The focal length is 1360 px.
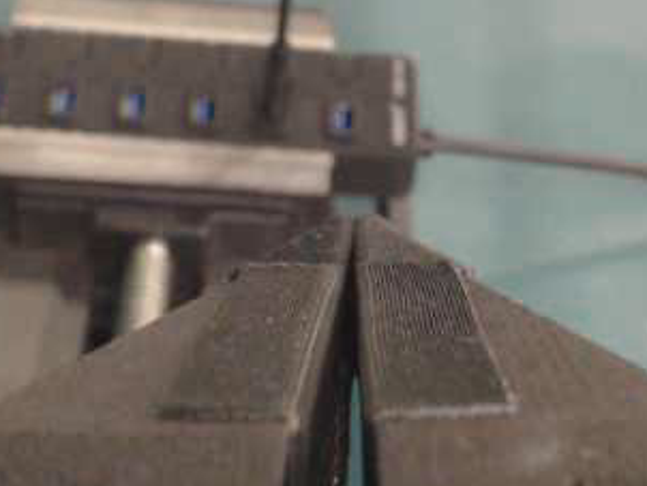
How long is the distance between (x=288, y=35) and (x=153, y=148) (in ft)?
0.209

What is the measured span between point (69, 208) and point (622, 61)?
229 mm

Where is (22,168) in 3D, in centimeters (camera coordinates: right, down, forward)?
(-8.2, -2.1, 37.8)

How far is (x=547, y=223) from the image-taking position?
1.481 ft

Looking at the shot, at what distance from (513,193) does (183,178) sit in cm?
13.0

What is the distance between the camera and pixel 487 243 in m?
0.444

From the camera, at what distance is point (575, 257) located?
443mm

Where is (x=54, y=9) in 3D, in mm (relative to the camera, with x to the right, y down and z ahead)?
(-83, -72, 424)

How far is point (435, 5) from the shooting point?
0.518m

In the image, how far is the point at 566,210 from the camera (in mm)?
456

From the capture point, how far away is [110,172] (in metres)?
0.379

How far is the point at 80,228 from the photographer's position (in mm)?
388

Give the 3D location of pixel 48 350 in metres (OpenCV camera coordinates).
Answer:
(-0.075, 0.029, 0.377)

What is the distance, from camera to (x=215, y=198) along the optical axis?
14.97 inches

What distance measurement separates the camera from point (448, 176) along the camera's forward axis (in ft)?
1.511
